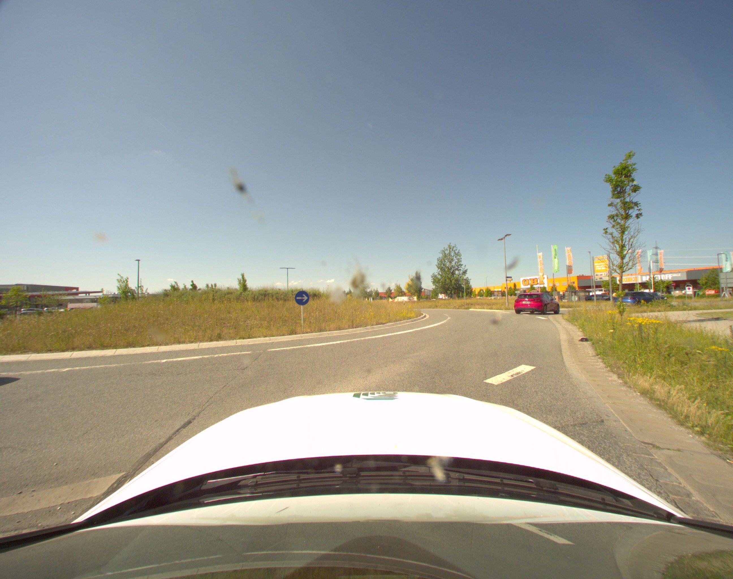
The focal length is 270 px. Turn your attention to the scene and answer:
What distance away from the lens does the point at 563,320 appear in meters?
13.7

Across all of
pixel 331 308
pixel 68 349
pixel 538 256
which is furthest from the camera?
pixel 538 256

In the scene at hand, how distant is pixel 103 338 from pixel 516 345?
12047 mm

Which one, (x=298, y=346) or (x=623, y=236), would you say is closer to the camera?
(x=298, y=346)

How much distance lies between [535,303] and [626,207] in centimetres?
811

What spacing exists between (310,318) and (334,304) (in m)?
3.94

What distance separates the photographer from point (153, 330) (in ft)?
33.1

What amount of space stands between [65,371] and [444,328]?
10.9m

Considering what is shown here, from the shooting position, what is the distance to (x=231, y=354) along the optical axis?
7.07 metres

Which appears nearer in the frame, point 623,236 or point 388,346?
point 388,346

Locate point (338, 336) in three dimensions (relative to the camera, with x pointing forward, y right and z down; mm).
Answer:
(9468, -1140, 1654)

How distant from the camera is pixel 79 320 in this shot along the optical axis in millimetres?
11885

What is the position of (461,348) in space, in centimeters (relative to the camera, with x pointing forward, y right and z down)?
(706, 233, 155)

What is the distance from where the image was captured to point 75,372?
577 cm

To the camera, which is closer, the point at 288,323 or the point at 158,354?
the point at 158,354

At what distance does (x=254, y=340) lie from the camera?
8667 mm

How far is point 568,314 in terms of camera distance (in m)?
15.4

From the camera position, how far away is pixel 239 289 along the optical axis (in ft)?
60.8

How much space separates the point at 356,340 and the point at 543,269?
44.2 meters

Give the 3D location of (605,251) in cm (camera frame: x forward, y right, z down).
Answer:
(1053, 898, -137)

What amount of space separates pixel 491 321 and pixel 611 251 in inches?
218

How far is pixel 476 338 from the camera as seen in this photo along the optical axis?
27.4ft

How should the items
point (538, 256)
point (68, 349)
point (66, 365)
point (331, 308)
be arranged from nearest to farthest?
point (66, 365)
point (68, 349)
point (331, 308)
point (538, 256)
